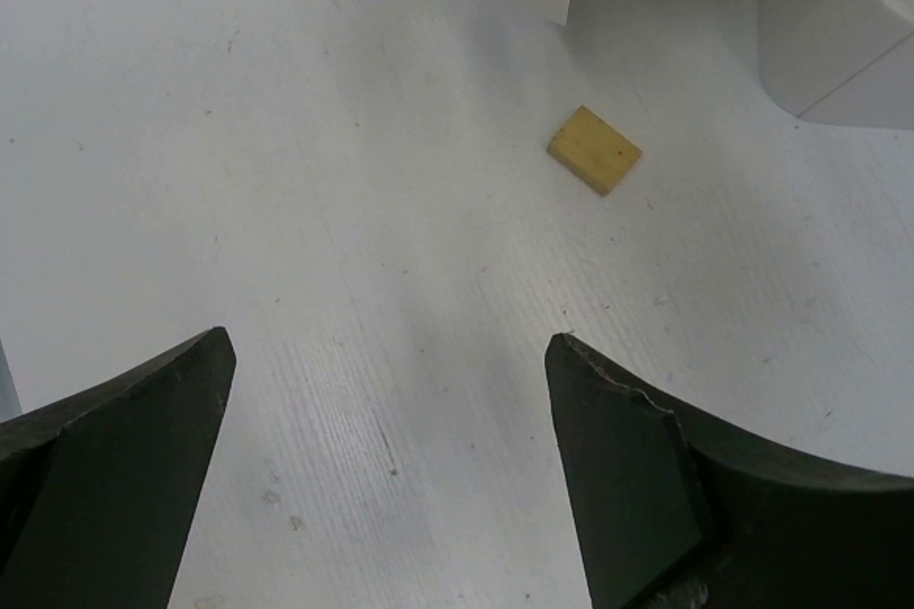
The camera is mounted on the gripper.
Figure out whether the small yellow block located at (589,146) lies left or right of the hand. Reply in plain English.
Relative to the gripper, the small yellow block located at (589,146) is on the right.

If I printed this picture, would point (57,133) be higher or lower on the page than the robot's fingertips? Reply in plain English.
In the picture, point (57,133) appears higher than the robot's fingertips.

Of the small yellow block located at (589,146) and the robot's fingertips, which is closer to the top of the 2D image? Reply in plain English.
The small yellow block located at (589,146) is closer to the top edge than the robot's fingertips.

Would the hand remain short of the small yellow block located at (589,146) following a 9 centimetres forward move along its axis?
yes

